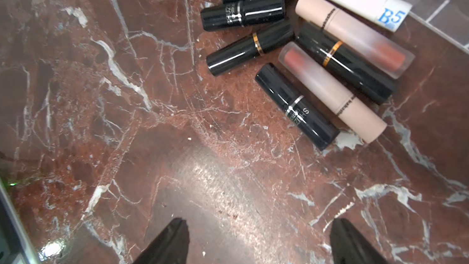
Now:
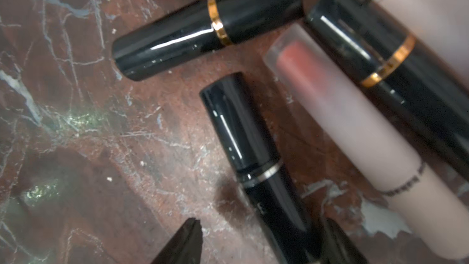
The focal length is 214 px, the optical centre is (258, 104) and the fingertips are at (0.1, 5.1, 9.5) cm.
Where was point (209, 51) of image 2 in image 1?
[253, 57]
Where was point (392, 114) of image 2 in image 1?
[337, 76]
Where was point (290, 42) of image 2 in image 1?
[289, 49]
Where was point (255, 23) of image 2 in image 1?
[274, 42]
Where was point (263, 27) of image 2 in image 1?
[277, 45]
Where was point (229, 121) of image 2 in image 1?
[271, 84]
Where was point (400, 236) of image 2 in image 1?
[357, 148]
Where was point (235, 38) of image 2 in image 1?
[265, 50]
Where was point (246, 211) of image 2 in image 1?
[271, 146]
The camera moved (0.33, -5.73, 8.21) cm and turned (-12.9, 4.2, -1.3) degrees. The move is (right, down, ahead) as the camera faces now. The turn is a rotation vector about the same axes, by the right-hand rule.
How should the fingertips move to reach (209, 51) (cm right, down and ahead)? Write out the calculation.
In image 1: (253, 57)
Lens distortion: small
Corrected for the turn = (253, 57) rotated by (12.9, -4.2, 1.3) degrees = (238, 2)
Parallax in y = 2 − 51 = -49 px
Pixels from centre = 2 − 104 = -102 px
Depth = (focal length × move down − pixels from centre × move ahead) ÷ parallax = (214 × (-5.73) − (-102) × 8.21) ÷ (-49) = (-1226.22 − (-837.42)) ÷ (-49) = -388.8 ÷ (-49) = 7.9 cm
Right of the camera = (x − centre x) × depth ÷ focal length = (209 − 258) × 7.9 ÷ 214 = -1.8 cm
Down from the camera = (y − centre y) × depth ÷ focal length = (51 − 104) × 7.9 ÷ 214 = -2.0 cm
From the fingertips = (right, down, depth) − fingertips = (-1.8, -2.0, 7.9) − (0.1, 5.1, 9.5) = (-1.9, -7.1, -1.6) cm
Between the fingers? no
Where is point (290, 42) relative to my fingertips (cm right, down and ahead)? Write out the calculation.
In image 1: (289, 49)
Lens distortion: small
Corrected for the turn = (289, 49) rotated by (12.9, -4.2, 1.3) degrees = (277, -5)
Parallax in y = -5 − 42 = -47 px
Pixels from centre = -5 − 104 = -109 px
Depth = (focal length × move down − pixels from centre × move ahead) ÷ parallax = (214 × (-5.73) − (-109) × 8.21) ÷ (-47) = (-1226.22 − (-894.89)) ÷ (-47) = -331.33 ÷ (-47) = 7.0 cm
Right of the camera = (x − centre x) × depth ÷ focal length = (290 − 258) × 7.0 ÷ 214 = 1.0 cm
Down from the camera = (y − centre y) × depth ÷ focal length = (42 − 104) × 7.0 ÷ 214 = -2.0 cm
From the fingertips = (right, down, depth) − fingertips = (1.0, -2.0, 7.0) − (0.1, 5.1, 9.5) = (0.9, -7.1, -2.5) cm
Between the fingers? no
